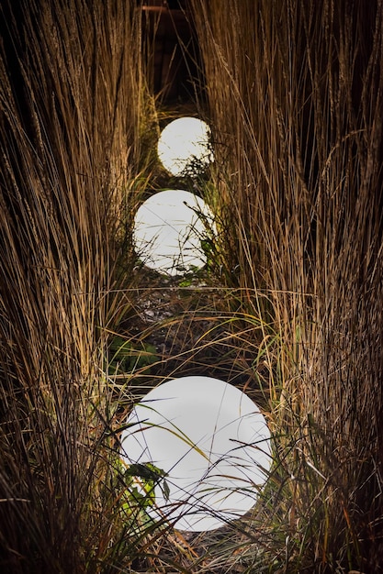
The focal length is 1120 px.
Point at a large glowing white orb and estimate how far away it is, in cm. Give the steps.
Location: (200, 451)
Endpoints: (171, 381), (230, 519)
Size in the image = sqrt((230 - 171)**2 + (519 - 381)**2) = 150 px
Real size ~ 39.0 cm
Distance from the camera = focal length * real size / size in the image = 1120 * 39.0 / 150 = 291.2 cm
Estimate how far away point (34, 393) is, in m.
2.696
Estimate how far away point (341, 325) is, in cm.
283.9
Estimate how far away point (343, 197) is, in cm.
287.7
